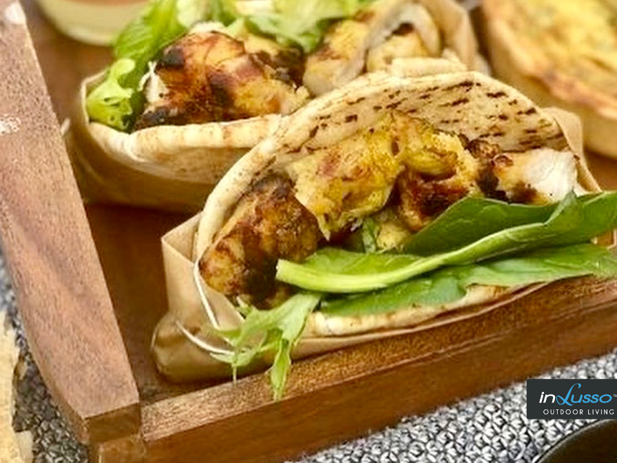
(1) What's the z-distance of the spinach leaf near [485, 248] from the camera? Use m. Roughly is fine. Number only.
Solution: 0.80
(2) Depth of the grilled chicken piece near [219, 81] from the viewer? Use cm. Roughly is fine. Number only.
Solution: 86
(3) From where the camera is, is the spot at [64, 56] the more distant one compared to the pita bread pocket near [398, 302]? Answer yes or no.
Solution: Yes
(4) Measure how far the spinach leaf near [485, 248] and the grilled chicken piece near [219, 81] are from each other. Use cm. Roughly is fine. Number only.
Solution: 13
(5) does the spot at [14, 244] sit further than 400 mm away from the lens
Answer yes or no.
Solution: Yes
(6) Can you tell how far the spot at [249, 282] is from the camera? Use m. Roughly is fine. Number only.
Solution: 0.81
